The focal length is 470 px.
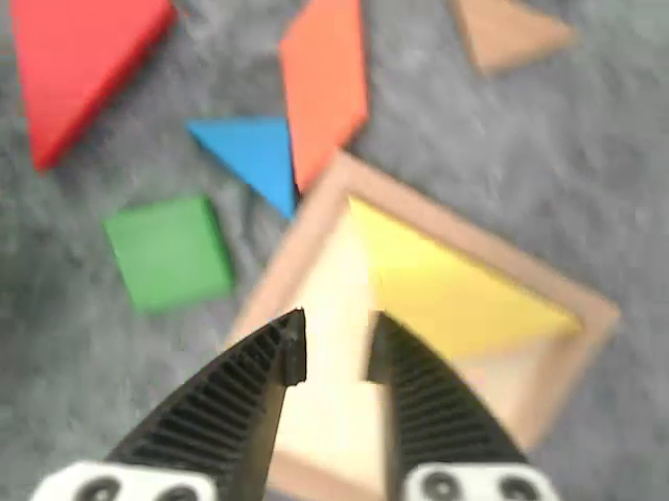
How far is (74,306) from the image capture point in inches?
6.85

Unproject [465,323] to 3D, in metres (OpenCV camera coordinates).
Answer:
(0.048, 0.028, 0.169)

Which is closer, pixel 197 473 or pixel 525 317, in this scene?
pixel 197 473

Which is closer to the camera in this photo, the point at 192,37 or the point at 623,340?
the point at 192,37

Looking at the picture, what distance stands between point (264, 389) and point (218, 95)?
10.9 centimetres

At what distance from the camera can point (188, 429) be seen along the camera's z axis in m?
0.085

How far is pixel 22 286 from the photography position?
0.561 feet

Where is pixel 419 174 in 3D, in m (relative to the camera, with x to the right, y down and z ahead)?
(0.033, -0.025, 0.171)

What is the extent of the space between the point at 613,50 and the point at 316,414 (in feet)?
0.564

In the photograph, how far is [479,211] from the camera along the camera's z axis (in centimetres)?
17.5

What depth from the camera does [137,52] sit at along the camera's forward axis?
0.509ft

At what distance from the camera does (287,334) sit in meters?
0.114

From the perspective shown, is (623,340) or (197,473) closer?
(197,473)

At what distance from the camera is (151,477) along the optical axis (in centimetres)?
7.1

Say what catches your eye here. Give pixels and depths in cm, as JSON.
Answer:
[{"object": "yellow triangle", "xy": [450, 287], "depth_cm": 16.7}, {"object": "tan triangle", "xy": [507, 31], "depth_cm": 16.0}]

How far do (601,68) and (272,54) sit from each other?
0.116 metres

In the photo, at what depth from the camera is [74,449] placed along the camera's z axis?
0.596ft

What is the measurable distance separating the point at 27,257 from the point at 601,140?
210mm
